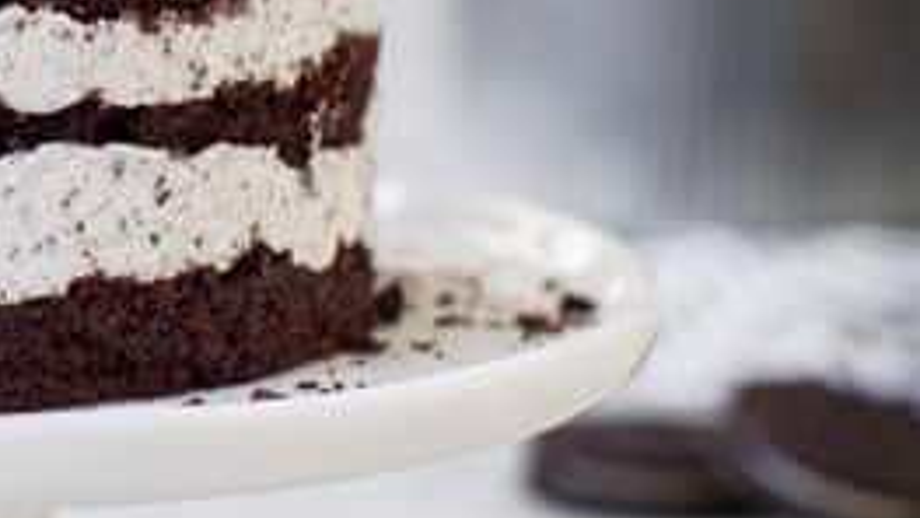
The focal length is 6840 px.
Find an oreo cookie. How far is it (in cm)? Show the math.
Position in the image: (638, 467)
Opposite edges: (529, 453), (760, 502)
Size in pixels = √((760 − 529)² + (502 − 453)²) = 236 px
Physical size ≈ 3.4 cm
Distance = focal length × physical size ÷ size in pixels = 6840 × 3.4 ÷ 236 = 98.5 cm
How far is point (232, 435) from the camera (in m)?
0.774
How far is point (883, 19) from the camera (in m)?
1.231
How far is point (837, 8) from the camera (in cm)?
122.8
